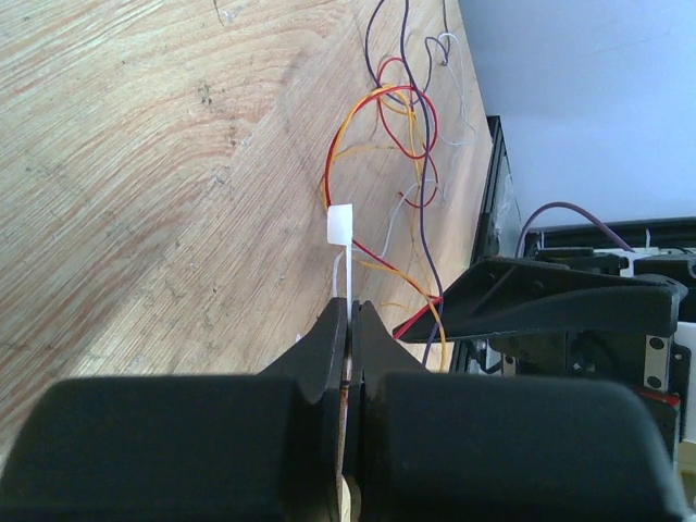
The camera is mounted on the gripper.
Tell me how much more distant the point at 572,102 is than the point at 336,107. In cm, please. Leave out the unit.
38.3
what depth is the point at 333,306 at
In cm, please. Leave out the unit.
13.2
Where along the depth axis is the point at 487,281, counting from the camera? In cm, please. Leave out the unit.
24.5
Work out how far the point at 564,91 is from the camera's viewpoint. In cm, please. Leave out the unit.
64.2
